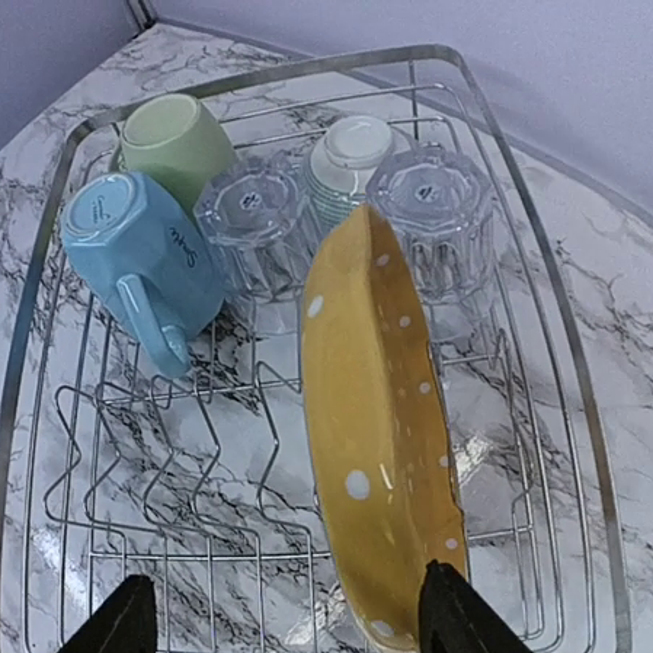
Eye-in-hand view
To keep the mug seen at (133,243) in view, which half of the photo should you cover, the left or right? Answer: right
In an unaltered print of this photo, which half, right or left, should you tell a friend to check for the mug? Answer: left
